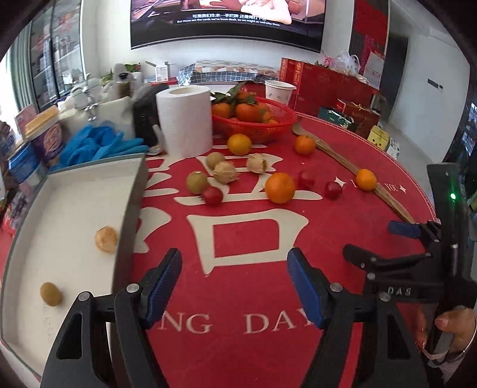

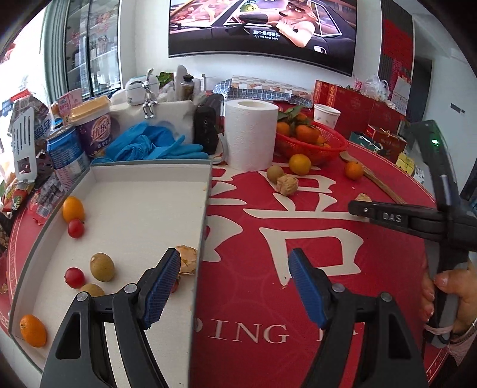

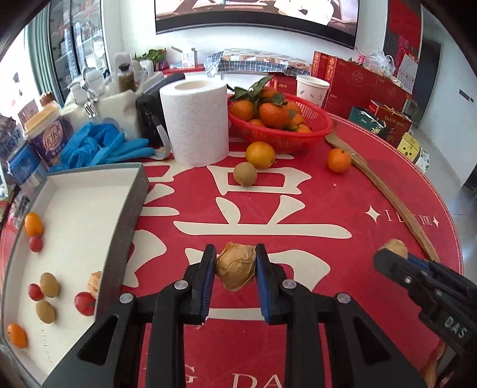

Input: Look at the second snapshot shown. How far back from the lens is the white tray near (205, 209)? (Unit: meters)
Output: 0.171 m.
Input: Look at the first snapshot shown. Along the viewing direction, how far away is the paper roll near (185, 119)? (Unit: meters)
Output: 0.226 m.
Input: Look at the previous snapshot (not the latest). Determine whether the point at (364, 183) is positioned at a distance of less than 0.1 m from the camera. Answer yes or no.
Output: No.
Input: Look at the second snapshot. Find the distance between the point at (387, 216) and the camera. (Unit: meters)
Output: 0.118 m.
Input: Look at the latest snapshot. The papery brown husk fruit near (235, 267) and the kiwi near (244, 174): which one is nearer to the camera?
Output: The papery brown husk fruit.
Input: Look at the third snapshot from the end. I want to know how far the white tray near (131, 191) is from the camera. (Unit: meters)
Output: 0.171 m.
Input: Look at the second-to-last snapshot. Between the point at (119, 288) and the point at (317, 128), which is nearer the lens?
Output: The point at (119, 288).
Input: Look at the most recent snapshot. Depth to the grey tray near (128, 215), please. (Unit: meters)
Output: 0.156 m.
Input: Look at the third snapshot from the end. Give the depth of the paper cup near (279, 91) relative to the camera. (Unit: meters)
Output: 0.360 m.
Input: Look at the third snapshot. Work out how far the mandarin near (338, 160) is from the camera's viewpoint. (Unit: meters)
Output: 0.213 m.
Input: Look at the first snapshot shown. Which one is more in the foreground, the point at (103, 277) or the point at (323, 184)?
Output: The point at (103, 277).
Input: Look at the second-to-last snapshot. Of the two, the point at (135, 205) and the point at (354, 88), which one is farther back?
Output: The point at (354, 88).
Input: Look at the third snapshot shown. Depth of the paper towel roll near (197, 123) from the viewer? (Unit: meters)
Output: 0.185 m.
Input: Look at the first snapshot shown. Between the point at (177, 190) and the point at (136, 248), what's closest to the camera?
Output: The point at (136, 248).
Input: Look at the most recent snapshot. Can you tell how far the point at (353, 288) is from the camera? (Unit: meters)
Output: 0.135 m.
